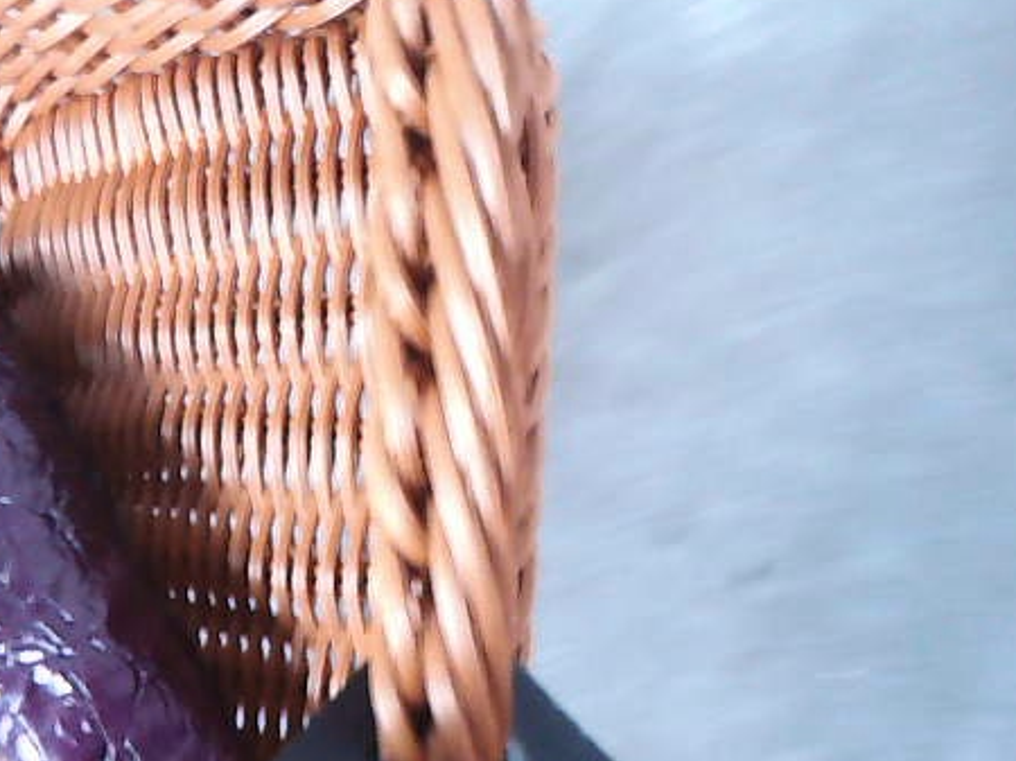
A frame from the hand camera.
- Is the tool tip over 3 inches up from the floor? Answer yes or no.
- yes
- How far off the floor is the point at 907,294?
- ~0.0 inches
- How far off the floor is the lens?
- ~11.2 inches
